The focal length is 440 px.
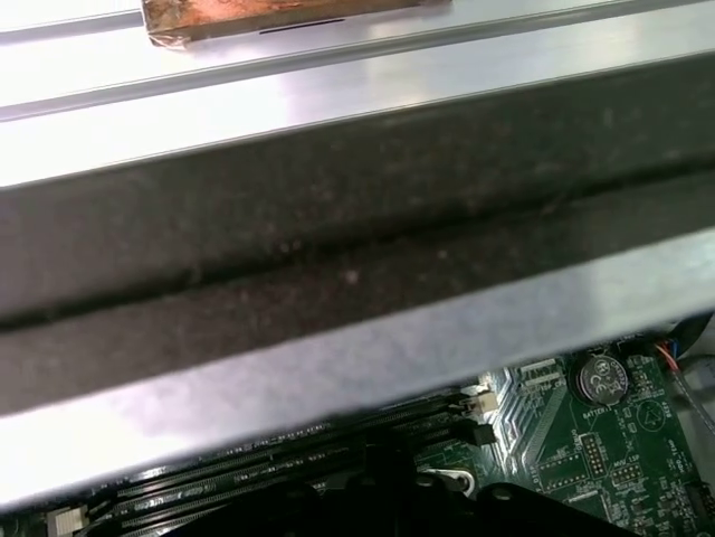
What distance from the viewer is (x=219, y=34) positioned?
219 millimetres

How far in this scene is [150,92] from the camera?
0.214m

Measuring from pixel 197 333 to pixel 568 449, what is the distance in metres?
0.187

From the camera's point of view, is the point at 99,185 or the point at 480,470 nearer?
the point at 99,185

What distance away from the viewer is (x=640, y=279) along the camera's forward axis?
0.100ft

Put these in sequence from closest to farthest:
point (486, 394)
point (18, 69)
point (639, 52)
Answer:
point (486, 394)
point (18, 69)
point (639, 52)

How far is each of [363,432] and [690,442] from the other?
13.7 cm

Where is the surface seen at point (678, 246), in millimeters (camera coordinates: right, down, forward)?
(23, -2, 31)

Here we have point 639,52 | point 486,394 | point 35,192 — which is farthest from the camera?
point 639,52

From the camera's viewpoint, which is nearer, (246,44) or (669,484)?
(669,484)

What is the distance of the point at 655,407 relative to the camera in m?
0.182

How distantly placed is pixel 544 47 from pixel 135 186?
27.1cm

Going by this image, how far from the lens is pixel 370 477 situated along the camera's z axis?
0.321ft

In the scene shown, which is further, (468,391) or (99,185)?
(468,391)

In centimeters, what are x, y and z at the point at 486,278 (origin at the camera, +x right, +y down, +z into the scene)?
(0.9, 0.0, 3.0)

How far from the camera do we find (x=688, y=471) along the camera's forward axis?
0.178 m

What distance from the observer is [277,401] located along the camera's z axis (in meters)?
0.027

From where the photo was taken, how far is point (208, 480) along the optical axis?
160 millimetres

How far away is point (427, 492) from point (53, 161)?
0.217 m

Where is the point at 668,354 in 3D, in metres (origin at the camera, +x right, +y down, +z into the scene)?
(0.119, 0.030, 0.167)

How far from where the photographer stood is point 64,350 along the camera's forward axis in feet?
0.085

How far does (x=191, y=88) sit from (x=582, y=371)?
21.9cm
